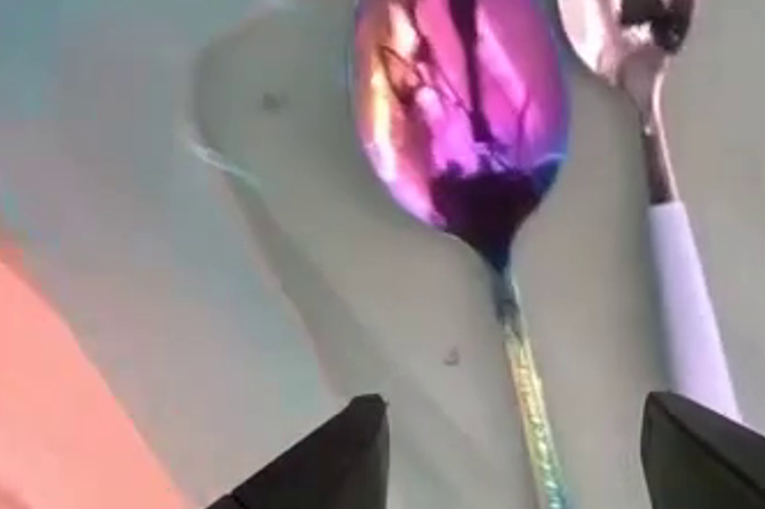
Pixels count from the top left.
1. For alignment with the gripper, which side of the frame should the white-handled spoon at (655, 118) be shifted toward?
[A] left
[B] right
[A]
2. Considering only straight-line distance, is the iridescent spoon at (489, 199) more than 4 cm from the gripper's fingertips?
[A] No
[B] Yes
[B]
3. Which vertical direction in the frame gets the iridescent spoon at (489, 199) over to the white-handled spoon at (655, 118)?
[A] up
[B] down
[A]
